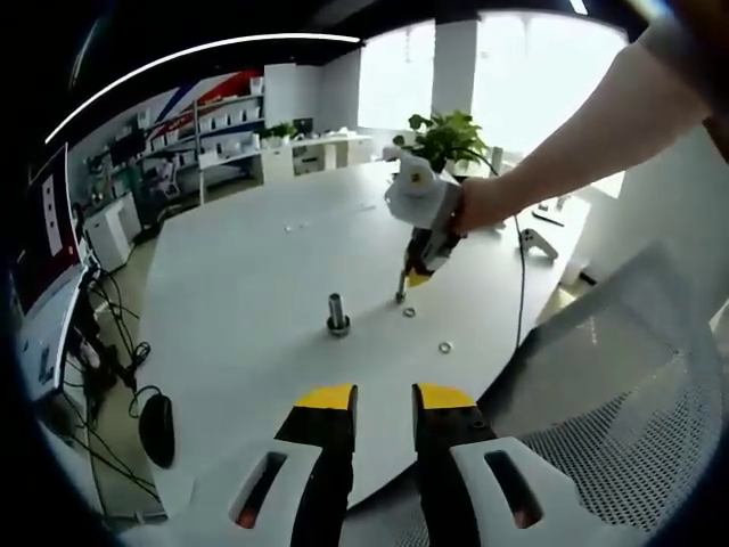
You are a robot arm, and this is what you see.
Q1. At what distance from the camera does the point at column 368, row 486 appear? Report lengths in m.
A1. 0.18 metres.

Q2. Which has the larger depth value, the point at column 375, row 121 or the point at column 251, row 199?
A2. The point at column 375, row 121.

Q3. depth of the point at column 469, row 104
Report lengths in m.
A3. 1.97 metres.

